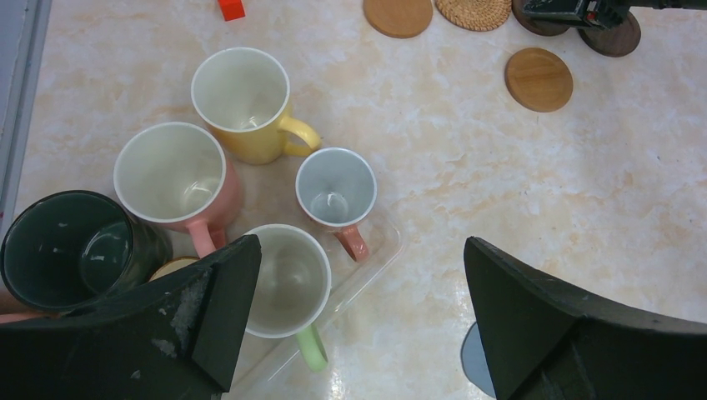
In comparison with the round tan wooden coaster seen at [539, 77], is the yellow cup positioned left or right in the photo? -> Left
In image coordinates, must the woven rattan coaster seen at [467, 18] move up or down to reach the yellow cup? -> Down
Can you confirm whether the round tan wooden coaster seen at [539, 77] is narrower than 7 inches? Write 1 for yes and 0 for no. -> 1
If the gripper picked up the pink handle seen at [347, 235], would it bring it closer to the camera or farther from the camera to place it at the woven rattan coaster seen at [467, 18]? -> Farther
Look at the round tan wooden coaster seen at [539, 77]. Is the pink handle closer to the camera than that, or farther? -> Closer
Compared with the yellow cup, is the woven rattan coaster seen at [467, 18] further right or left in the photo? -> Right
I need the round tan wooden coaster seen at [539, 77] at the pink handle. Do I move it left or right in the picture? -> Left
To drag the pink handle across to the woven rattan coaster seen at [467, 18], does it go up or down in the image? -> Up
